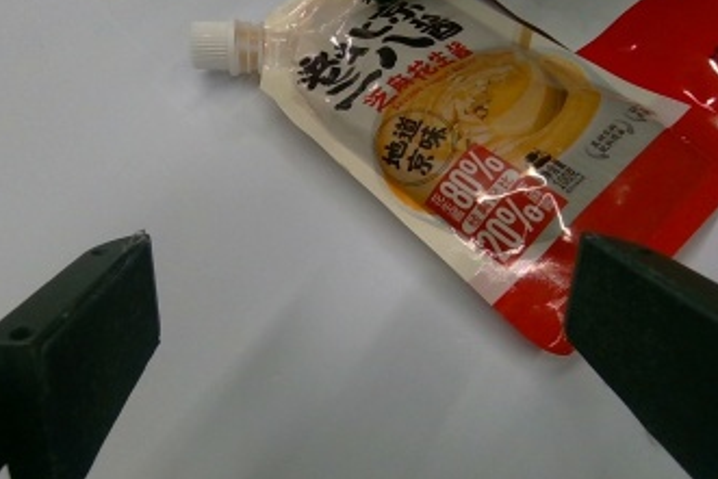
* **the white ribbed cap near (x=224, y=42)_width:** 17 mm.
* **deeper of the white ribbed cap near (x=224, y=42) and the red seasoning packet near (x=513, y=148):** The white ribbed cap.
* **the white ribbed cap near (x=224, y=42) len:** 26 mm.
